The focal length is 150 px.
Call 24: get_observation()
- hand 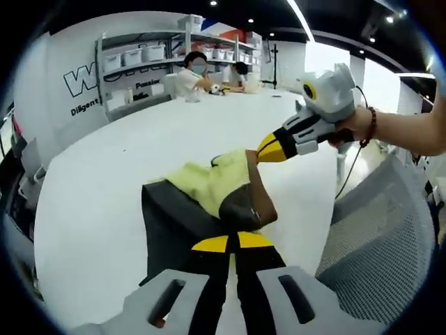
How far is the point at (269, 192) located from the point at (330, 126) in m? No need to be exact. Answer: 0.17
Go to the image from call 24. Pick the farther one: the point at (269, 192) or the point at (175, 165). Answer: point at (175, 165)
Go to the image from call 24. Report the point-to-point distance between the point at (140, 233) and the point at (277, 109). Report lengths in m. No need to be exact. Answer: 0.87
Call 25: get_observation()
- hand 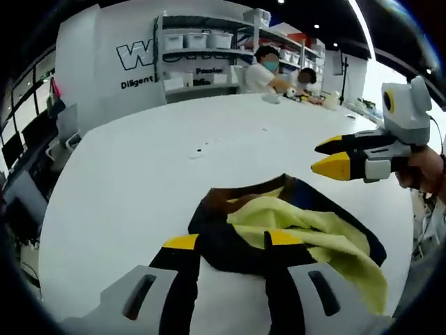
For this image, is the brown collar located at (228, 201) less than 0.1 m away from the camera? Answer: No
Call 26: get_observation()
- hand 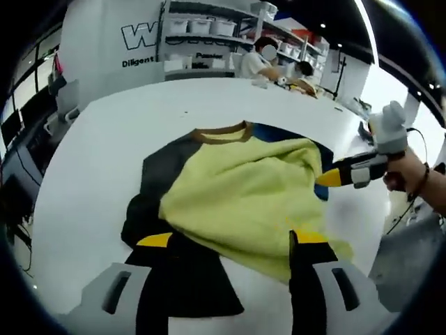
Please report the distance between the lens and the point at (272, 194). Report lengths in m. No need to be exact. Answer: 0.20
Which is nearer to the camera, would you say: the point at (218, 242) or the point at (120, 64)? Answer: point at (218, 242)
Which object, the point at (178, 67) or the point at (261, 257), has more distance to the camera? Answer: point at (178, 67)
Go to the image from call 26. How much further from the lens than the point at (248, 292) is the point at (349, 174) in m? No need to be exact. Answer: 0.05
